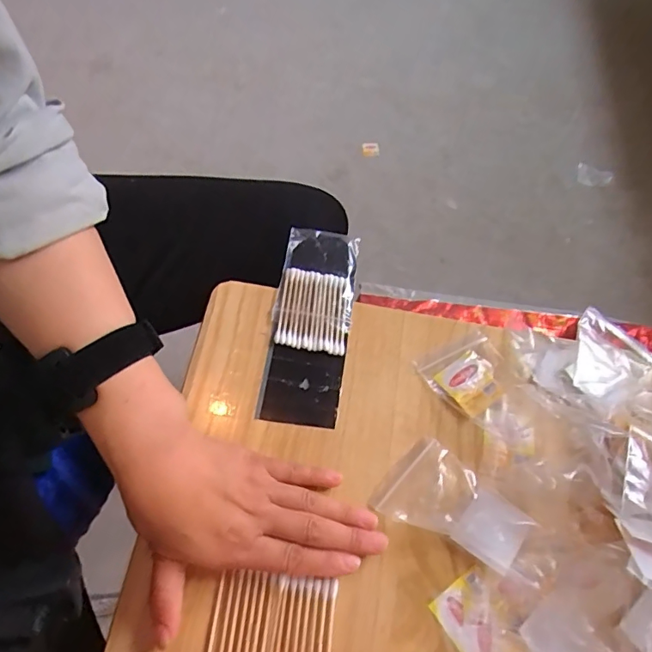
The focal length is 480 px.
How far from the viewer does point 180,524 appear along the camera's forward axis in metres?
0.275

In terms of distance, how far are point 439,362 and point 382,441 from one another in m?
0.084

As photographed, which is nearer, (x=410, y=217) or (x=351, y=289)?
(x=351, y=289)

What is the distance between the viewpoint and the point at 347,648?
297mm

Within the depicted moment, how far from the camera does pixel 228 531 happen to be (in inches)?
11.35

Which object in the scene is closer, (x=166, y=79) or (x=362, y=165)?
(x=362, y=165)

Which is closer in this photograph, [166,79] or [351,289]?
[351,289]

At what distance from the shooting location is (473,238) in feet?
3.782

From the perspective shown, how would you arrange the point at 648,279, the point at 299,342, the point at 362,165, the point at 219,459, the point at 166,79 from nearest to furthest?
1. the point at 219,459
2. the point at 299,342
3. the point at 648,279
4. the point at 362,165
5. the point at 166,79

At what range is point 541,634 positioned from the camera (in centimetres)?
30.2

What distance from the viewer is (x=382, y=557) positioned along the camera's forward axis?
0.318 meters

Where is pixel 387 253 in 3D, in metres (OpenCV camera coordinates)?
(0.140, -0.165, 1.108)

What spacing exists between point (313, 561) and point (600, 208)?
3.894ft

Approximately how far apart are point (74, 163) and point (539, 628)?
398 millimetres

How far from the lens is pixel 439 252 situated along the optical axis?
1.117m

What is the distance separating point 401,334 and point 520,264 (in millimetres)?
869

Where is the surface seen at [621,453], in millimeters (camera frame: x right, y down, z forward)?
(199, 85, 332)

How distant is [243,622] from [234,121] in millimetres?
1318

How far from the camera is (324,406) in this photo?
1.201ft

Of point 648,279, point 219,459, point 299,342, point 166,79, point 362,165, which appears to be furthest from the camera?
point 166,79

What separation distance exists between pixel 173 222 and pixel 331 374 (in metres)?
0.284

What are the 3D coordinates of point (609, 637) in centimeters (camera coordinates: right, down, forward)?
(17.1, 18.9, 29.8)

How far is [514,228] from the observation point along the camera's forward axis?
3.825 ft
